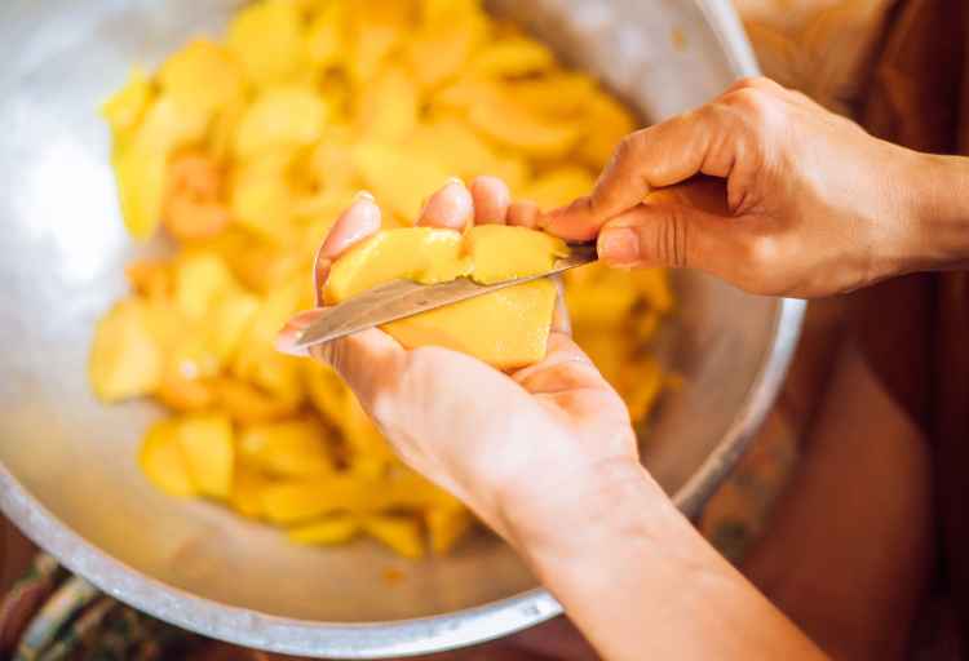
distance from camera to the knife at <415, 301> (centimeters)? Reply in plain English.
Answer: About 44.4 cm from the camera.
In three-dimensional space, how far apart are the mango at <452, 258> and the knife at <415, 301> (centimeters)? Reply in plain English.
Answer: Somewhere around 2.5 cm.
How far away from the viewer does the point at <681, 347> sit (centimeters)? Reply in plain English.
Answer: Somewhere near 60.5 cm.
